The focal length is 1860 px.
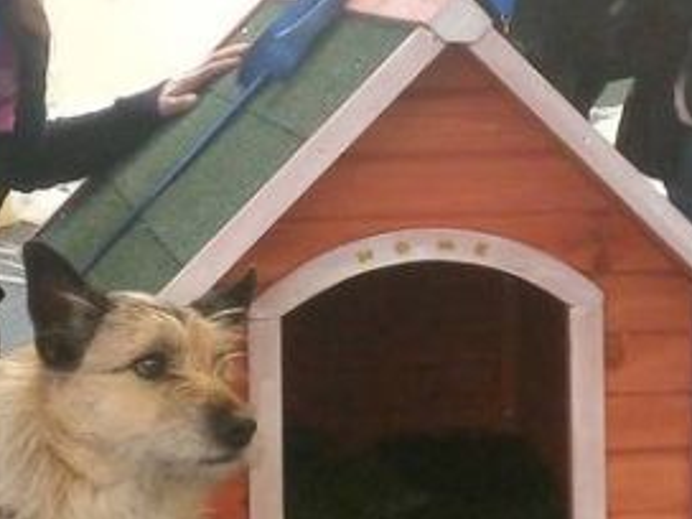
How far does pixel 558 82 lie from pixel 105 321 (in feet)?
4.59

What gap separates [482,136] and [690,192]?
0.97 m

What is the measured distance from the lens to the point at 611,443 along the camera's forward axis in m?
2.37

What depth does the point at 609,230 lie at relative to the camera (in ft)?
7.59

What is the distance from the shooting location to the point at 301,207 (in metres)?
2.22

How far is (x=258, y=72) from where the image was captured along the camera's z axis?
7.99 feet

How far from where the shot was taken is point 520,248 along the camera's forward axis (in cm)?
228

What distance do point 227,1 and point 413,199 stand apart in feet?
21.2

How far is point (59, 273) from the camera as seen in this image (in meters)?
1.80

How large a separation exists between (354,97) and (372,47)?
132 mm

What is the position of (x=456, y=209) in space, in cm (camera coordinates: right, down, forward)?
(13, -6, 227)

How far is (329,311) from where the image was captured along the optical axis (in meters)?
2.99

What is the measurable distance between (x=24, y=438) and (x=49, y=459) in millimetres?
33

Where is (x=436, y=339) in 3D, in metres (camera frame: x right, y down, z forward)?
(0.15, 0.13, 3.08)

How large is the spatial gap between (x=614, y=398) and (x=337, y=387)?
0.75 metres

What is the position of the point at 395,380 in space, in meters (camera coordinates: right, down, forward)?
(0.08, 0.20, 3.07)

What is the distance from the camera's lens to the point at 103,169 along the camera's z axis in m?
2.79

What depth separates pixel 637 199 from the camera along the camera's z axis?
7.44 ft
